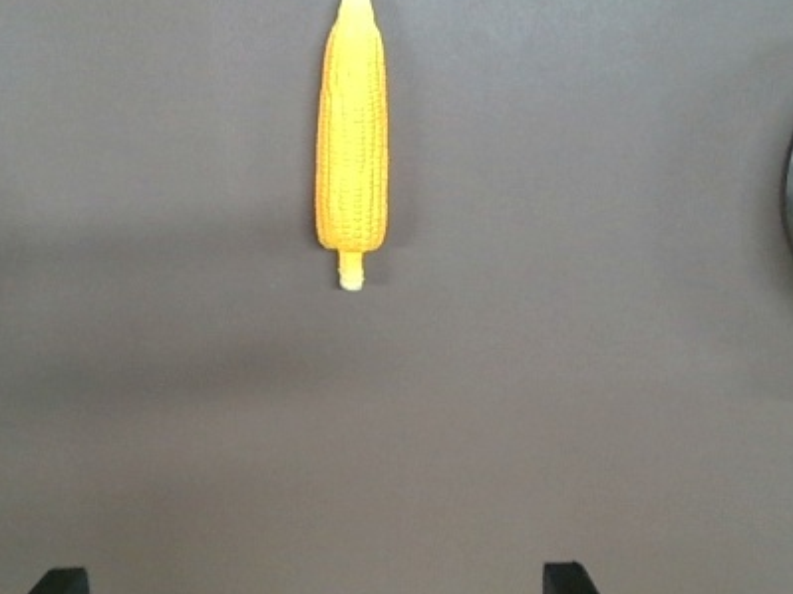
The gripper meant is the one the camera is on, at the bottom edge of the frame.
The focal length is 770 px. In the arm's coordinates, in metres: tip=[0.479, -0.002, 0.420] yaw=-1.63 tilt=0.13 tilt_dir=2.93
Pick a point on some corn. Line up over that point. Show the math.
Corn: at (354, 82)
Spot straight below the gripper: (360, 244)
Gap right in the image ≈ -0.001 m
Gap up in the image ≈ 0.109 m
Image right, in the arm's axes = (cos(yaw), sin(yaw)) = (cos(-1.63), sin(-1.63)) = (-0.059, -0.998)
Image up, in the arm's axes = (-sin(yaw), cos(yaw)) = (0.998, -0.059)
Move = gap right × image right + gap up × image up = -0.001 × (-0.059, -0.998) + 0.109 × (0.998, -0.059) = (0.109, -0.005) m
Target = tip + move = (0.479, -0.002) + (0.109, -0.005) = (0.588, -0.007) m
Length of the move = √(0.109² + (-0.005)²) = 0.109 m
Lined up already (within 0.02 m)? 0.109 ≥ 0.02, so no
